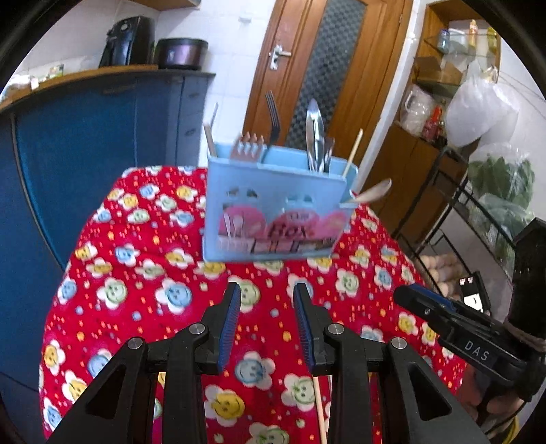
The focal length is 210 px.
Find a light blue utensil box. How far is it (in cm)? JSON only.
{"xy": [273, 212], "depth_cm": 22.0}
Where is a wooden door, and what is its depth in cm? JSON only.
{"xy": [324, 68], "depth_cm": 98.3}
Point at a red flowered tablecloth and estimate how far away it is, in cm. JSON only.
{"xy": [143, 273], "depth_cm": 21.4}
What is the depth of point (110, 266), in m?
0.213
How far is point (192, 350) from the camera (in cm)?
6.4
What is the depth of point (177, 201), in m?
0.342
